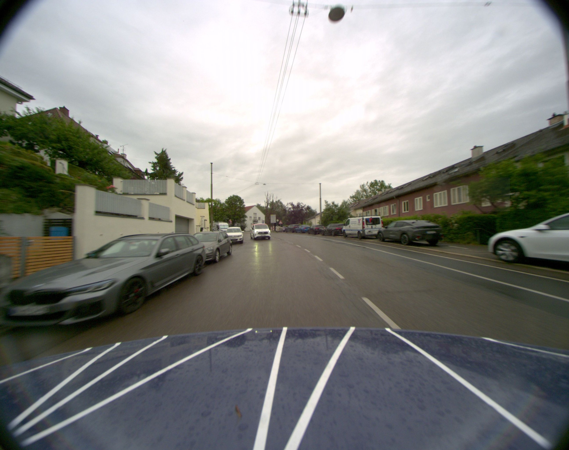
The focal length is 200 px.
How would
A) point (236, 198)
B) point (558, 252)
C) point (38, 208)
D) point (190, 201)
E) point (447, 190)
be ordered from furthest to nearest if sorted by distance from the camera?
point (236, 198) → point (447, 190) → point (190, 201) → point (38, 208) → point (558, 252)

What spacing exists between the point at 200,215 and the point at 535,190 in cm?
2716

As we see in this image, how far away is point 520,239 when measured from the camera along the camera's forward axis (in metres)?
5.99

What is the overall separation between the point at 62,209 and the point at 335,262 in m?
10.6

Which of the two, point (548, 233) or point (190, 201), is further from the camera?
point (190, 201)

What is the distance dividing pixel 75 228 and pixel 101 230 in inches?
30.4

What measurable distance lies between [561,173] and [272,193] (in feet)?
177

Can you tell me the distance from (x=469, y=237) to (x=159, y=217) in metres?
17.8

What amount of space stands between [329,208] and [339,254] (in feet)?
78.2

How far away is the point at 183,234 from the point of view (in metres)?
16.0

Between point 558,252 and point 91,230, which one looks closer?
point 558,252

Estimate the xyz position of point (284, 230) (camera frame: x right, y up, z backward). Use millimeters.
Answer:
(-165, -677, -44172)

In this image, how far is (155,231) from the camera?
10.9 m

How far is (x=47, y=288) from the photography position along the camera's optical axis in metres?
3.28

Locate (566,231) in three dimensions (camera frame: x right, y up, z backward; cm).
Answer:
(715, -12, -510)

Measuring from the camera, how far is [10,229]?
605 cm

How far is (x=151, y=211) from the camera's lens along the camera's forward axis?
10.7m

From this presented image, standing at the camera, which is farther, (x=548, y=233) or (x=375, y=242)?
(x=375, y=242)

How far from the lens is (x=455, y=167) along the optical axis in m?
20.7

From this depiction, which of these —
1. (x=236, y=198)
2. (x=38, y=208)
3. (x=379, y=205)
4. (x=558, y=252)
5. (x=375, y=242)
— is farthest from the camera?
(x=236, y=198)

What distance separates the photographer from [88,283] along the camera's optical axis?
3.46m

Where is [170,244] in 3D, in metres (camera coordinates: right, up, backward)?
(-3.26, -0.49, -5.64)

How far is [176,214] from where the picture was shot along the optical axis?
13540mm
